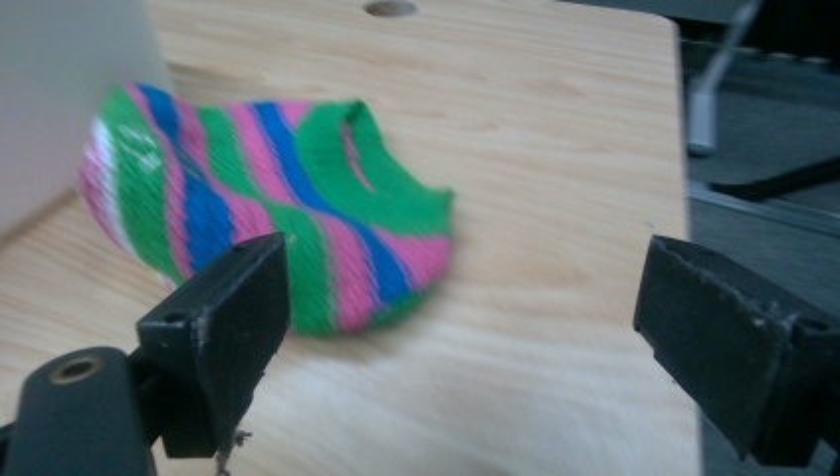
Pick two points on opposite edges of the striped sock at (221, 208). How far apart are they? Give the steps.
True size ~ 12.8 cm
Opposite edges: (86, 199), (451, 225)
Size in the image = sqrt((451 - 86)**2 + (225 - 199)**2) = 366 px
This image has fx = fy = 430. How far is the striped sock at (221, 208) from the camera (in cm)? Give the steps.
Distance = focal length * true size / size in the image = 430 * 12.8 / 366 = 15.0 cm
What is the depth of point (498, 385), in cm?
14.9
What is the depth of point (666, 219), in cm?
20.8
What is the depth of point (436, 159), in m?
0.238
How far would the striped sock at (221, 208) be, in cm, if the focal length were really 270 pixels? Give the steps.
Distance = focal length * true size / size in the image = 270 * 12.8 / 366 = 9.4 cm
